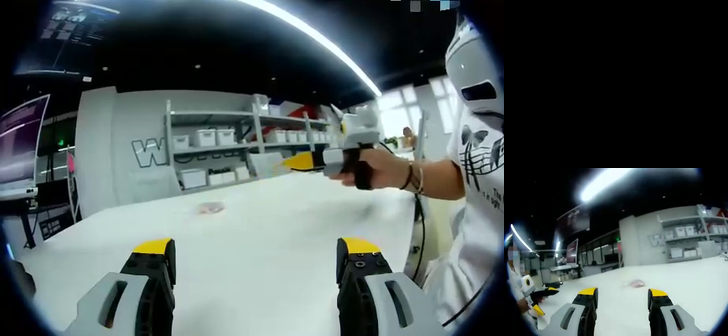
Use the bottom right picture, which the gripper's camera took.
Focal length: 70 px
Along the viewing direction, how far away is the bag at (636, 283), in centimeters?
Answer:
Around 35.7 centimeters.
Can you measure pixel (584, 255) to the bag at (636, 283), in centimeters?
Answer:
About 512.1 centimeters apart.
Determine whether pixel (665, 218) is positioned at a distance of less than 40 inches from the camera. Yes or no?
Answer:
no
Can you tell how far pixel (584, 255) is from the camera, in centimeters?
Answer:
About 472.7 centimeters from the camera.
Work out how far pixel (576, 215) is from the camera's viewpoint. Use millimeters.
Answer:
That's 590 millimeters.
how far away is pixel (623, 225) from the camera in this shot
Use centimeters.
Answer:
It's roughly 301.0 centimeters from the lens.
